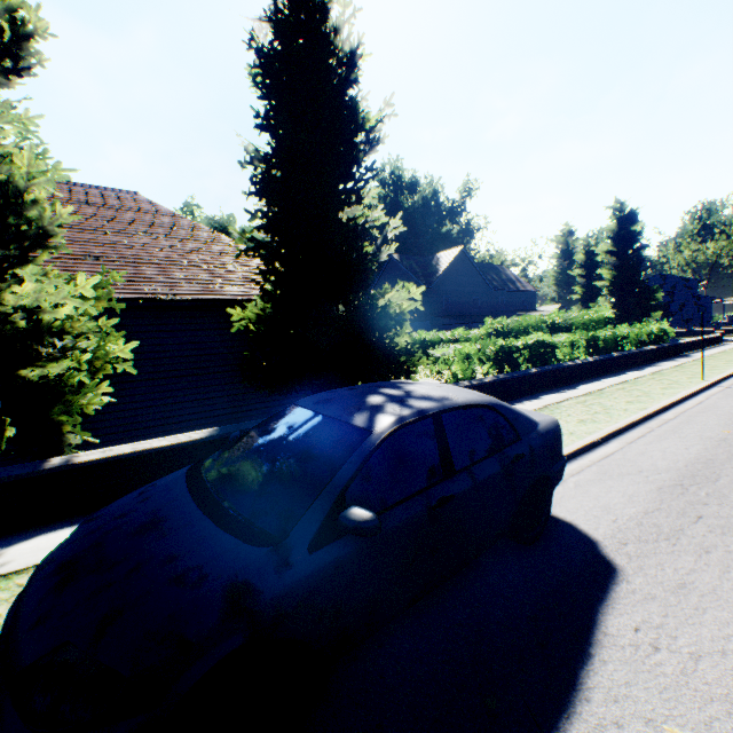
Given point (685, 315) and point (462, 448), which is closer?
point (462, 448)

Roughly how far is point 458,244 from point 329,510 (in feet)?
168

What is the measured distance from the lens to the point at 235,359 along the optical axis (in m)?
10.2

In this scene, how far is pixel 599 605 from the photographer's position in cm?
288

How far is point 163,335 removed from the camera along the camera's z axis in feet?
30.0

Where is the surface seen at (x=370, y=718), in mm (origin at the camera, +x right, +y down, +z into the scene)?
(23, 2049, 2133)

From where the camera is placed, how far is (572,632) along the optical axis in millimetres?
2633

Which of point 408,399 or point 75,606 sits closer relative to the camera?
point 75,606

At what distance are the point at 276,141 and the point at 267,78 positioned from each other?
1402 millimetres

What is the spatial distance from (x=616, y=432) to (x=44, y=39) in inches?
461

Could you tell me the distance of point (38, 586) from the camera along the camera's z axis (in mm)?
2096

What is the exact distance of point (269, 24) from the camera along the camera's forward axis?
8.36 m

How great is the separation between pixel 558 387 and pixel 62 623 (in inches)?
524

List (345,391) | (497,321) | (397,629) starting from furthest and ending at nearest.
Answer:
1. (497,321)
2. (345,391)
3. (397,629)

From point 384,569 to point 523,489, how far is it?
181 cm

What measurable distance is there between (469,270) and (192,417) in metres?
37.0

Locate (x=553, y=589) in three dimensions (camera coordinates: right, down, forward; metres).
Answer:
(1.58, 1.88, 3.09)

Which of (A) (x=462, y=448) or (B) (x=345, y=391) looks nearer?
(A) (x=462, y=448)

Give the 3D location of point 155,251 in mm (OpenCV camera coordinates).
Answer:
(-6009, -3273, 10422)

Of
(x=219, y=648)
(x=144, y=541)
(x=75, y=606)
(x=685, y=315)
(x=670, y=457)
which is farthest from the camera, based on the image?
(x=685, y=315)

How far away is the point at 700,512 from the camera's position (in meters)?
4.13

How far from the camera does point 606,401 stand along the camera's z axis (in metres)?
9.74

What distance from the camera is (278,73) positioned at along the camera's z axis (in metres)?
8.30
